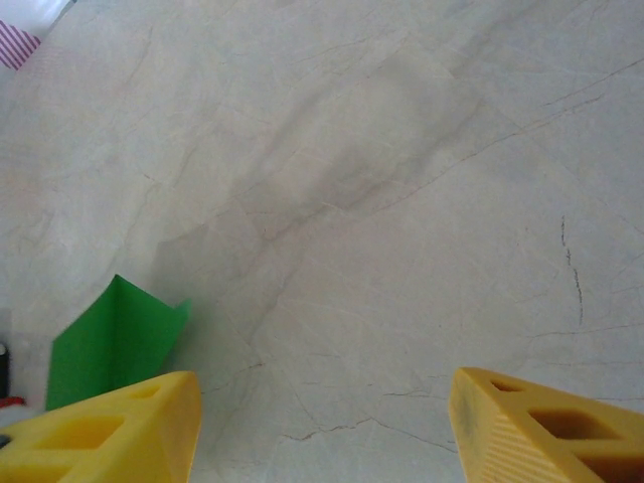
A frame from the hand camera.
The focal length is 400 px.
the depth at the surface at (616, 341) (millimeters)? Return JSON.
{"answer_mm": 156}

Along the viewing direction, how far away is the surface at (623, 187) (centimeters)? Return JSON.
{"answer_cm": 15.8}

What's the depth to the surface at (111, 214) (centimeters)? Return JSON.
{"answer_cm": 37.9}

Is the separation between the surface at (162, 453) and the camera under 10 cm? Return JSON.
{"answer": true}

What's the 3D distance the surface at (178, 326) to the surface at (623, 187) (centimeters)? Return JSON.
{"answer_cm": 27.0}

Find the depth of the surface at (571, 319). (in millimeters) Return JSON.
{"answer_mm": 165}

